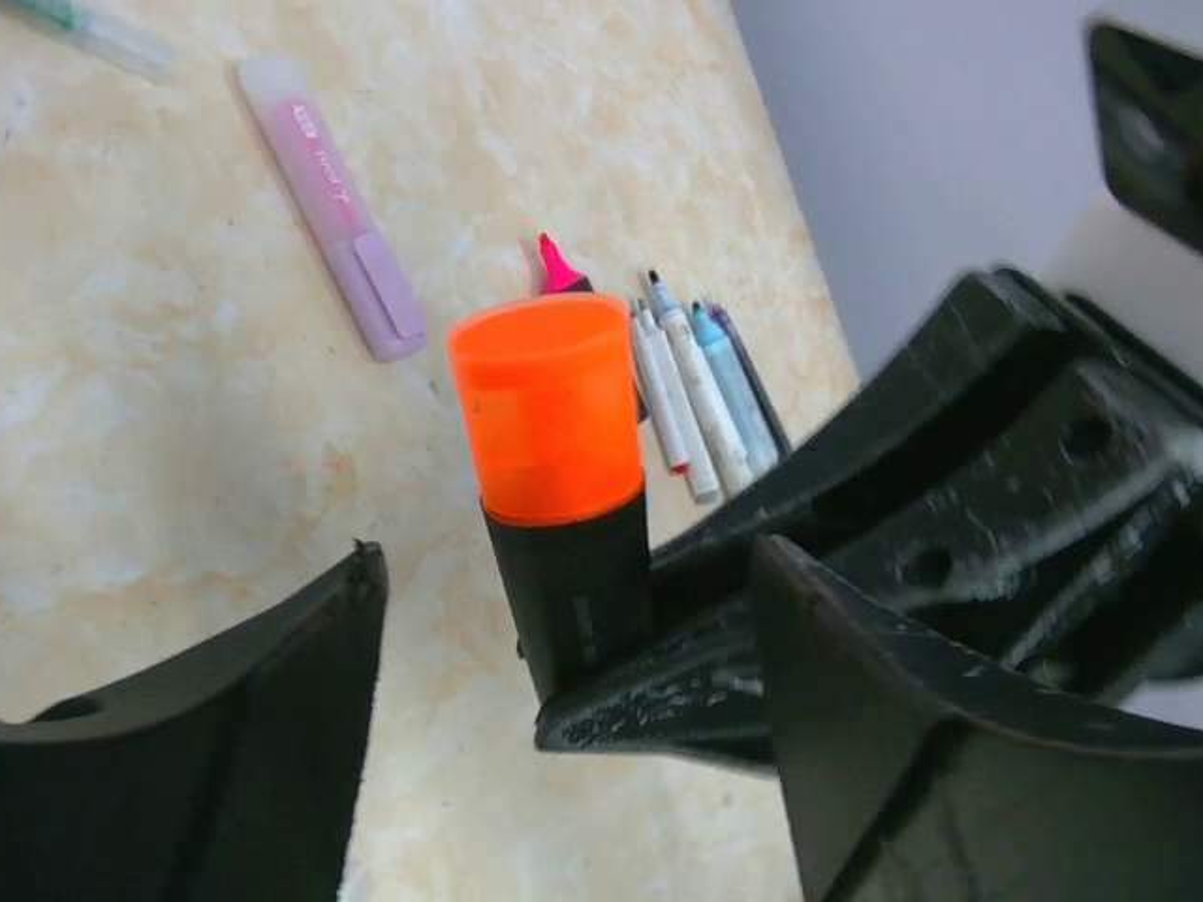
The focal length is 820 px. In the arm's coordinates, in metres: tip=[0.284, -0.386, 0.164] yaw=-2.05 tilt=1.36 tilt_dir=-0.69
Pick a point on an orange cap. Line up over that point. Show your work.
Orange cap: at (542, 357)
Going straight down, the gripper lands at: (575, 556)
Offset right in the picture ≈ -0.036 m
Offset up in the picture ≈ 0.014 m
Picture right, in the arm's axes = (cos(yaw), sin(yaw)) = (cos(-2.05), sin(-2.05)) = (-0.461, -0.887)
Picture up, in the arm's axes = (-sin(yaw), cos(yaw)) = (0.887, -0.461)
Move = offset right × picture right + offset up × picture up = -0.036 × (-0.461, -0.887) + 0.014 × (0.887, -0.461) = (0.029, 0.025) m
Goal = tip + move = (0.284, -0.386) + (0.029, 0.025) = (0.313, -0.361) m
Length of the move = √(0.029² + 0.025²) = 0.038 m
Already lined up (within 0.02 m)? 0.038 ≥ 0.02, so no
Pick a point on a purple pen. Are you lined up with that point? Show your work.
Purple pen: at (388, 311)
Going straight down, the gripper lands at: (575, 556)
Offset right in the picture ≈ 0.024 m, ignoring height (the point only appears left of the landing spot because of the viewpoint)
Offset up in the picture ≈ 0.123 m
Picture right, in the arm's axes = (cos(yaw), sin(yaw)) = (cos(-2.05), sin(-2.05)) = (-0.461, -0.887)
Picture up, in the arm's axes = (-sin(yaw), cos(yaw)) = (0.887, -0.461)
Move = offset right × picture right + offset up × picture up = 0.024 × (-0.461, -0.887) + 0.123 × (0.887, -0.461) = (0.098, -0.078) m
Goal = tip + move = (0.284, -0.386) + (0.098, -0.078) = (0.382, -0.464) m
Length of the move = √(0.098² + (-0.078)²) = 0.125 m
Lined up (within 0.02 m)? 0.125 ≥ 0.02, so no
